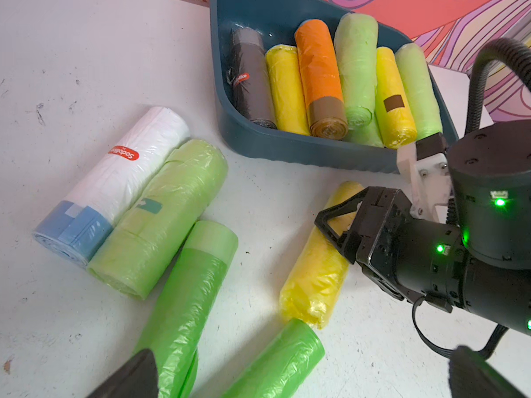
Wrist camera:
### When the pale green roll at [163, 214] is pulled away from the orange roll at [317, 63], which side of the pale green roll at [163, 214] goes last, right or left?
right

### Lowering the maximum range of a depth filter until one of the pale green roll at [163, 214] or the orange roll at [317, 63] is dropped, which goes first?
the orange roll

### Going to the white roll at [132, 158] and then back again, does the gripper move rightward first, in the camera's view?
no

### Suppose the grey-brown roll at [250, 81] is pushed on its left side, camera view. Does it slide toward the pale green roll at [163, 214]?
no

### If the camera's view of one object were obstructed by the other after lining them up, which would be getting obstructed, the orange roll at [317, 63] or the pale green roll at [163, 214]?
the orange roll

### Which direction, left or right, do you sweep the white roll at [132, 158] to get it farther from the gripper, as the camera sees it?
left

